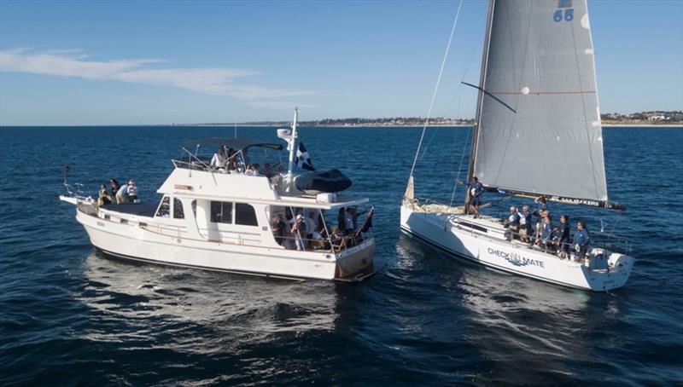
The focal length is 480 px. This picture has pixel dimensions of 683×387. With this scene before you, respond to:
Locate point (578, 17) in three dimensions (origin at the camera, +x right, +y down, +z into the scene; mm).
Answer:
(9061, -6743, 18203)

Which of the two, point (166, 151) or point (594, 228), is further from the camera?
point (166, 151)

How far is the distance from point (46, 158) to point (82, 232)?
4368cm

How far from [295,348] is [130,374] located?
4.09 metres

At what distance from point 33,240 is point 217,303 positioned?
1227 centimetres

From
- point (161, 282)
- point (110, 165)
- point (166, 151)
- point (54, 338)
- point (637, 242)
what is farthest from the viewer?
point (166, 151)

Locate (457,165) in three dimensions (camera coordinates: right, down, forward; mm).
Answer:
(14007, -3360, 57625)

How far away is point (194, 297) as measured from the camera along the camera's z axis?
16094 millimetres

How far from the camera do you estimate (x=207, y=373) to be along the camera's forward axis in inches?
448

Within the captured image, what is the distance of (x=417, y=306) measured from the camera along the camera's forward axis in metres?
15.8

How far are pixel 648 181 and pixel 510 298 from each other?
33.1m

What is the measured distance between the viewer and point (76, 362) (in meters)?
11.9

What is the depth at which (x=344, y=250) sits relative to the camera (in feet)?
56.3

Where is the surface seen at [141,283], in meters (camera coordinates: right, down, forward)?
(-7.30, 3.28, 17.34)

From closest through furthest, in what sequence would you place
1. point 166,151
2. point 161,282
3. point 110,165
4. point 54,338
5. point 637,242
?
1. point 54,338
2. point 161,282
3. point 637,242
4. point 110,165
5. point 166,151

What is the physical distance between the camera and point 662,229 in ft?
83.0

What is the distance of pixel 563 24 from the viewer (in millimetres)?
18641

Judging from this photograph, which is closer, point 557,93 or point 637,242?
point 557,93

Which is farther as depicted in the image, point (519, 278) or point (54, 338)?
point (519, 278)

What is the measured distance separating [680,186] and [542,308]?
31.3 metres

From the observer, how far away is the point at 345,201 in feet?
57.3

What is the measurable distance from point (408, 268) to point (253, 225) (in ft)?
21.8

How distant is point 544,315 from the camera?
598 inches
